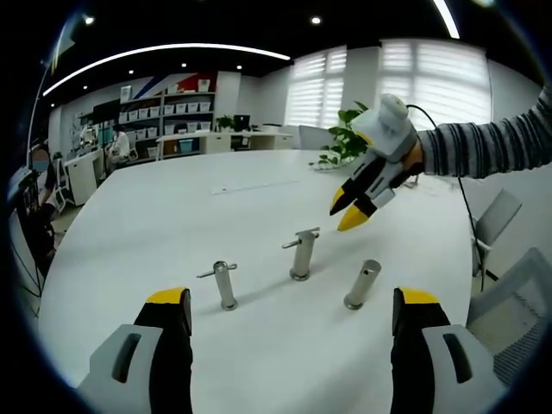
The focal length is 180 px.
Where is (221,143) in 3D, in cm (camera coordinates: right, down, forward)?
(-100.1, -101.2, 248.6)

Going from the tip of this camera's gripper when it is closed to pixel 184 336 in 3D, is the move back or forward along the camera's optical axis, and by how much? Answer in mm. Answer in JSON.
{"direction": "back", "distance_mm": 58}

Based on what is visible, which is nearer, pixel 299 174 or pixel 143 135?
pixel 299 174

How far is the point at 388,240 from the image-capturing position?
1.073 feet

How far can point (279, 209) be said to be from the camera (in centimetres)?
40.3

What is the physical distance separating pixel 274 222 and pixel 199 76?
545.5cm

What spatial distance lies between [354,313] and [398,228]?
282mm

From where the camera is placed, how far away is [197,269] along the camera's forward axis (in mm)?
216

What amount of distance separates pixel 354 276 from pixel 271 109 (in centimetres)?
499.8

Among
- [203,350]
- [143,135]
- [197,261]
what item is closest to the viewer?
[203,350]

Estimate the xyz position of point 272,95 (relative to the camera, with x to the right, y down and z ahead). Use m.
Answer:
(-0.427, -3.109, 4.200)

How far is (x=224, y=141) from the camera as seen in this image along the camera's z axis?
251.2cm

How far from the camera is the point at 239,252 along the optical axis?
0.261 metres

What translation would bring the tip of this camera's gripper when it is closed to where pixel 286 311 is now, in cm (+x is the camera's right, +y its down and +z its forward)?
(-0.5, 5.2, 6.4)

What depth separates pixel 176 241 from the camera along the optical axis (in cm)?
26.0

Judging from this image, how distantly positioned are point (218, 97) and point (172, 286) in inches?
207.75

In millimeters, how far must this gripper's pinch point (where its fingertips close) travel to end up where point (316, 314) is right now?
90

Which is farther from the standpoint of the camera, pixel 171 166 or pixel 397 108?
pixel 171 166

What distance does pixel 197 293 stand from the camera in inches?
7.15

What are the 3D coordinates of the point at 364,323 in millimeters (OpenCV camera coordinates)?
(86, 127, 166)

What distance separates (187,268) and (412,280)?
335 mm

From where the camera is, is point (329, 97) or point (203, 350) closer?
point (203, 350)

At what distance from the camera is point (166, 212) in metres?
0.333

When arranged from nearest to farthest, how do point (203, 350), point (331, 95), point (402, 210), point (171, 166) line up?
point (203, 350), point (402, 210), point (171, 166), point (331, 95)

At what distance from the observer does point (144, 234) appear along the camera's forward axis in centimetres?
25.7

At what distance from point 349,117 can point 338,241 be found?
28.02 inches

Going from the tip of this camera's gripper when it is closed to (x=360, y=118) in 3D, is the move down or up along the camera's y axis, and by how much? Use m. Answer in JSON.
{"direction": "up", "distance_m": 0.177}
